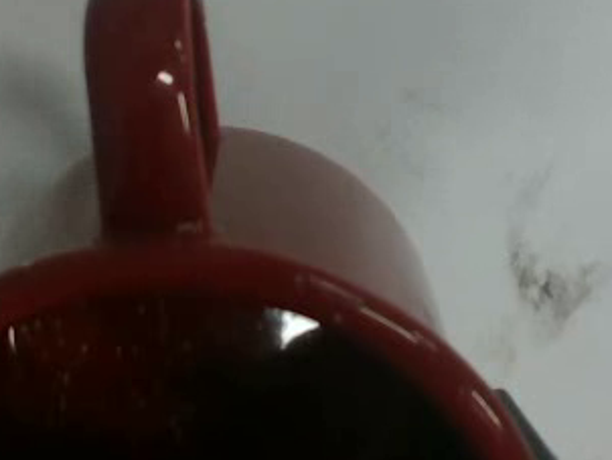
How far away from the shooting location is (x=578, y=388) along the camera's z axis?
0.279m

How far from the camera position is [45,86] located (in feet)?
0.897

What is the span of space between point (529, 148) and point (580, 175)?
12 mm

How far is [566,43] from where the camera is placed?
0.268 metres

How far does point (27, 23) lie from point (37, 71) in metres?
0.011

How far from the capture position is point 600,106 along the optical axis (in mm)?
269

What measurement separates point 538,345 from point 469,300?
1.8 cm

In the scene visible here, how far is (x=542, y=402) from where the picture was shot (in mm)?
279

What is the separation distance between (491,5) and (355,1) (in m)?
0.029

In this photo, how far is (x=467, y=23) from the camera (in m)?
0.268

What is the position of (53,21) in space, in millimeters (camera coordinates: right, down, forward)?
(-56, -47, 271)

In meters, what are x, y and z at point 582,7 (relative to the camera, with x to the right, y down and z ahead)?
(0.059, -0.048, 0.266)

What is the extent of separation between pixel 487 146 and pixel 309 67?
0.043 metres

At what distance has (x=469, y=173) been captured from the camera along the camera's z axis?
0.273 meters

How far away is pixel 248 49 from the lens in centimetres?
27.1

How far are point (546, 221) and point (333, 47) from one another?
61 mm

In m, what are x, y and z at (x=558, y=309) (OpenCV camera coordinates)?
(0.056, 0.018, 0.276)

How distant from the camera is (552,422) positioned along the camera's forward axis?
279mm
